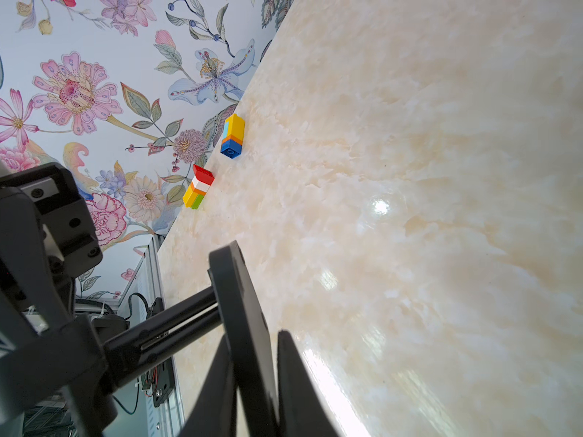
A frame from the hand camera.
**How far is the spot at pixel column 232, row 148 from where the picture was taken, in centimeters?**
~47.4 cm

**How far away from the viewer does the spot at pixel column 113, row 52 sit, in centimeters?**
~44.8 cm

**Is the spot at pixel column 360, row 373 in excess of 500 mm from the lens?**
No

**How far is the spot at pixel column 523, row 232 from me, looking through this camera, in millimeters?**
~204 mm

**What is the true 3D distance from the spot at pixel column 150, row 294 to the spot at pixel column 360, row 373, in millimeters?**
~564 mm

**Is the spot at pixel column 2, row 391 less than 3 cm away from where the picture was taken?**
No

